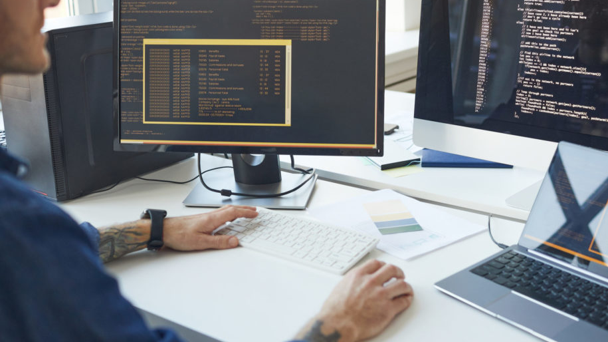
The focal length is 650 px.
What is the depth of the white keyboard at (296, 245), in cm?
115.0
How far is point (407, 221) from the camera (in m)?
1.243
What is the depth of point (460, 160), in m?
1.543
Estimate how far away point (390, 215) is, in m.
1.263
